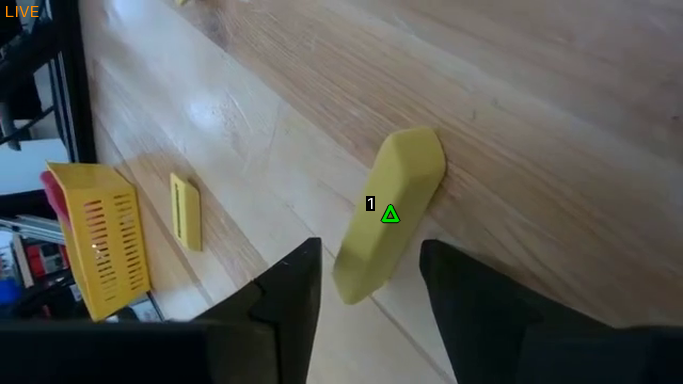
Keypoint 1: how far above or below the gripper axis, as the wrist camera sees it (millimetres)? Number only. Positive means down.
-14

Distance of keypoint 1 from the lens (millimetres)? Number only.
101

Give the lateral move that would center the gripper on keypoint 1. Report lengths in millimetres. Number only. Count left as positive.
-4

